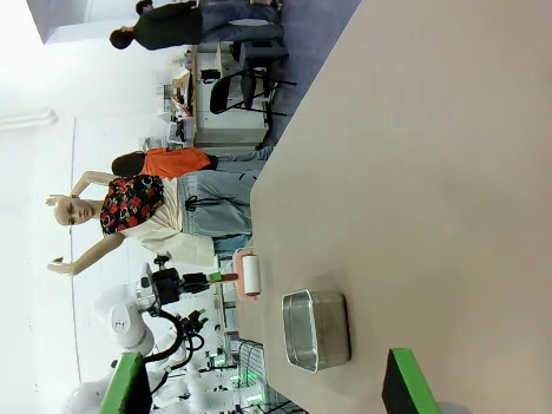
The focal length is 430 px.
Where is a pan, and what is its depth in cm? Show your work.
Position in the image: (316, 328)
Edge pixels: (312, 291), (320, 369)
Span in pixels = sqrt((320 - 312)^2 + (369 - 291)^2) = 78 px
Real span ≈ 11.4 cm
Depth = focal length * real span / span in pixels = 430 * 11.4 / 78 = 62.8 cm
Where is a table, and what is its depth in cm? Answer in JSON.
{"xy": [461, 136], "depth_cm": 34.8}
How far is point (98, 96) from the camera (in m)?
4.43
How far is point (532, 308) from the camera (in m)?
0.28
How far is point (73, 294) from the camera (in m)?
4.46
